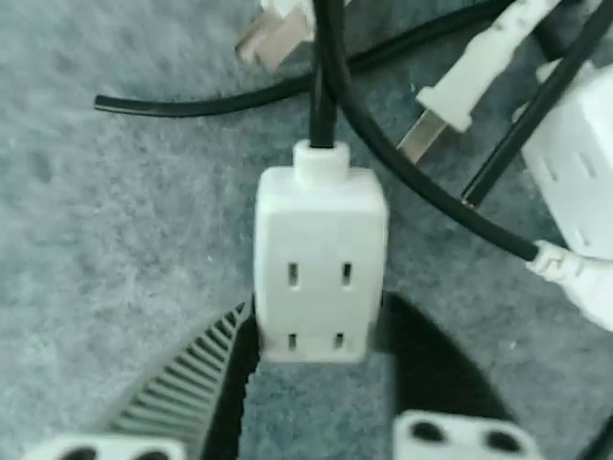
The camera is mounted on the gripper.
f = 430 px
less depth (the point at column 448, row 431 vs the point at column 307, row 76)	The point at column 448, row 431
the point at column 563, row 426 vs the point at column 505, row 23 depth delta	46 mm
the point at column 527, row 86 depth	115 mm
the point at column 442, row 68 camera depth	110 mm
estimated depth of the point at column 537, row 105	109 mm
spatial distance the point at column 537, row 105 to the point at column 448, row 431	82 mm
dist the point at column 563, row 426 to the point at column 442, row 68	131 mm
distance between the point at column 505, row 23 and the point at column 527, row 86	18 mm
